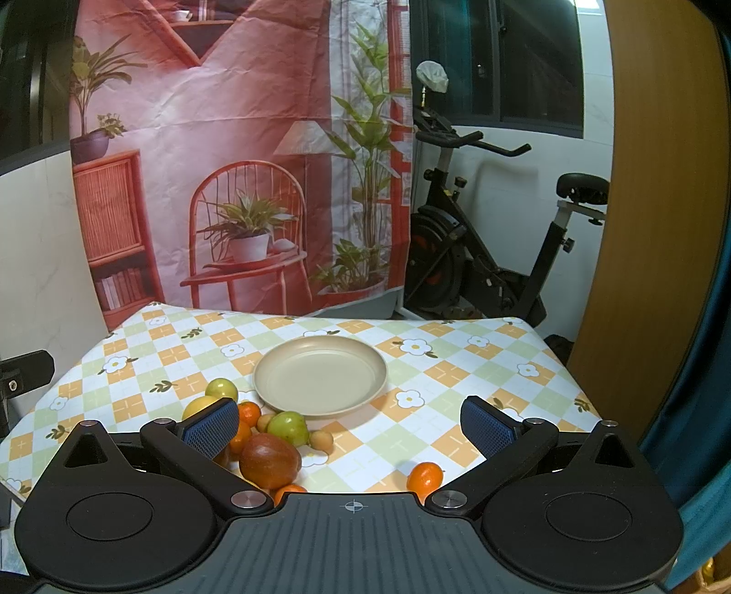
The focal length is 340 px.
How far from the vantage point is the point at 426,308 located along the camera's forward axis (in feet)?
5.259

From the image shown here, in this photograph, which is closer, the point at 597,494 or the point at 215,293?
the point at 597,494

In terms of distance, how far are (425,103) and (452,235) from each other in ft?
2.822

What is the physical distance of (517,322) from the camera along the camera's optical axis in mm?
667

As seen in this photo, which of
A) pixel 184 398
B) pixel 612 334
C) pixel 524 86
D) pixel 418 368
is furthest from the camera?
pixel 524 86

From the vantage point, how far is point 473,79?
142.7cm

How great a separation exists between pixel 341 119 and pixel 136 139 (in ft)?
2.279

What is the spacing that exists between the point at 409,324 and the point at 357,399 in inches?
9.91

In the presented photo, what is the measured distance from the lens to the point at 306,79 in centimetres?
92.0

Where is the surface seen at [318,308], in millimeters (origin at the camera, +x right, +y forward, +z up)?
(-122, 1330, 42)

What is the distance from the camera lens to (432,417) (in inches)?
16.91

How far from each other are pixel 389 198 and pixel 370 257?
255 millimetres

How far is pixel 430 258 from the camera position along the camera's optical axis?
147.4 centimetres

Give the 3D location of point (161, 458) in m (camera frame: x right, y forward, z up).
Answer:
(-0.045, 0.068, -0.033)

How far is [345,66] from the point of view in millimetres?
972

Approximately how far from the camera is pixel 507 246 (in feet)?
4.726

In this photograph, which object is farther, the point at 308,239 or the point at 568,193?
the point at 308,239

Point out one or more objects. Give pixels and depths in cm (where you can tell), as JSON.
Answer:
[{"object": "green apple", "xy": [288, 426], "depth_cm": 37.0}, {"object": "green fruit", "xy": [220, 389]}, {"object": "red apple", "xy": [270, 460], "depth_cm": 31.2}, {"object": "beige plate", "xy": [319, 374], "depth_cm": 51.1}, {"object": "printed backdrop", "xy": [238, 160], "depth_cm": 92.2}, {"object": "checked tablecloth", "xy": [457, 365], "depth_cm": 53.1}]
